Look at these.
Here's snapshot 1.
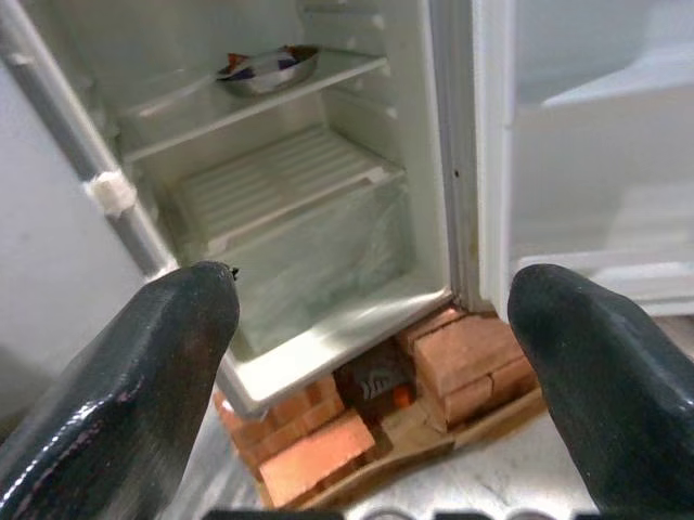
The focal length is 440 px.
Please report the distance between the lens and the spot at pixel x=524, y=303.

9.4 cm

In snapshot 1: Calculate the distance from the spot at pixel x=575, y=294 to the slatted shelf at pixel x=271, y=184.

69.8 cm

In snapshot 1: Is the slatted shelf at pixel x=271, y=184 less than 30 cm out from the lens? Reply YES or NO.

NO

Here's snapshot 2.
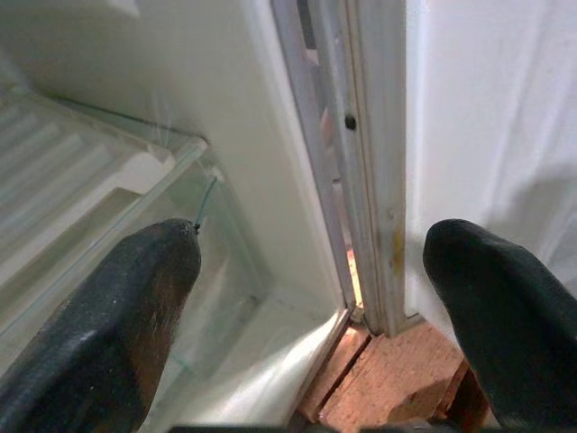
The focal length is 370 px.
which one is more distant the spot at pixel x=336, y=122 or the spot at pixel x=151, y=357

The spot at pixel x=336, y=122

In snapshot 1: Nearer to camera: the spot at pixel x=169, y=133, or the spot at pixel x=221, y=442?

The spot at pixel x=169, y=133

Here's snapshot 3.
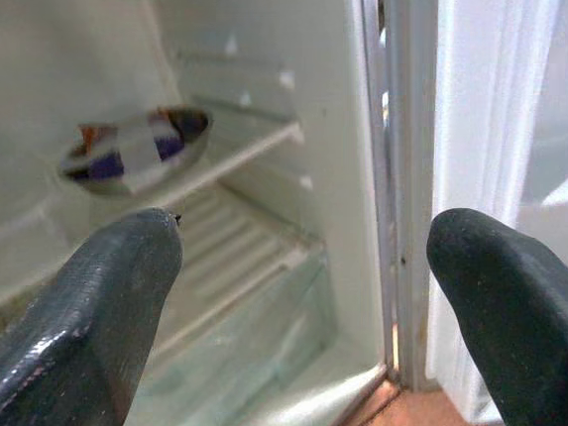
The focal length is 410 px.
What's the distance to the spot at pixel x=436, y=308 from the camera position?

48.1 cm

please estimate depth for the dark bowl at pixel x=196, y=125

41.3 cm

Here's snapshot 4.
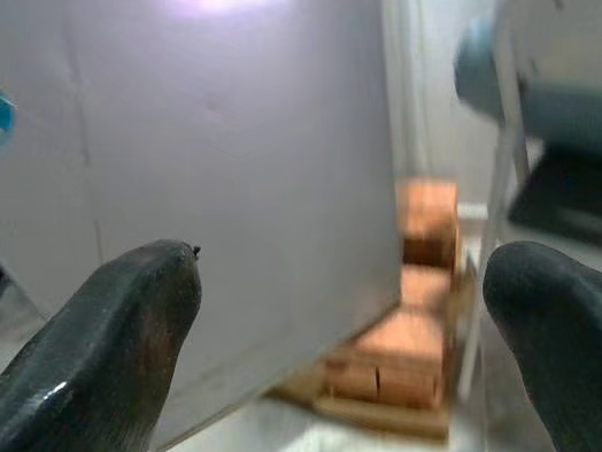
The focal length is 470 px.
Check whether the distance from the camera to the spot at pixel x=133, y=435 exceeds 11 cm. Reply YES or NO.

NO

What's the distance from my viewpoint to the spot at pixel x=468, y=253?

102.3 cm

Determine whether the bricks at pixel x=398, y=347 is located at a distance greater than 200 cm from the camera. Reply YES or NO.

NO

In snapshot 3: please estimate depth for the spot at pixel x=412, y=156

36.8 cm

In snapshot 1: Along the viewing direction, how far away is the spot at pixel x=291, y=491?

76.1 cm

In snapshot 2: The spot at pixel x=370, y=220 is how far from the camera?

26.9 cm

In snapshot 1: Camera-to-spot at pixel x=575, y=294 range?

7.9 cm

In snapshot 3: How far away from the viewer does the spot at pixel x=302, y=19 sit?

35.7 cm

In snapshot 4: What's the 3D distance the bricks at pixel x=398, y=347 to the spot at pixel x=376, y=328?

5.6 cm

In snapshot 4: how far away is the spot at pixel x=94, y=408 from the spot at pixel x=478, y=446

89.8 cm

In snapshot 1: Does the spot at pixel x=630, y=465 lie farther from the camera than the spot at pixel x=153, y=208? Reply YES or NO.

NO

